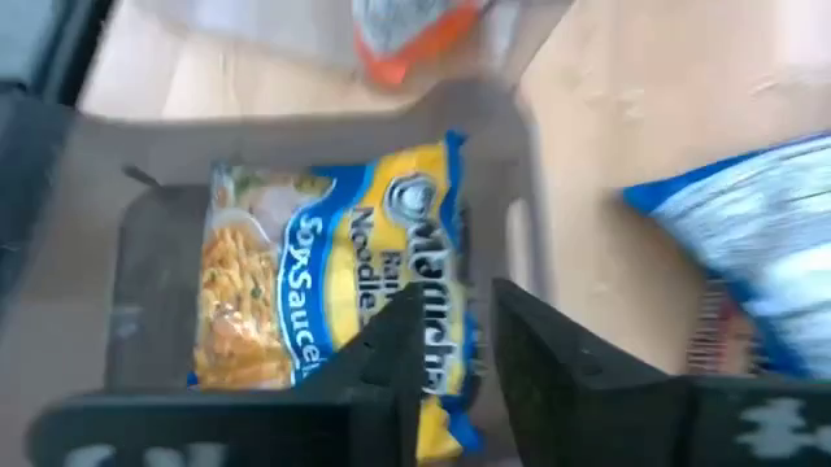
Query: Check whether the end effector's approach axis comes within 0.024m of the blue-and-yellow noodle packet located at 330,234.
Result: Nope.
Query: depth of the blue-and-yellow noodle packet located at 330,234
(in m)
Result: It's about 0.158m away.
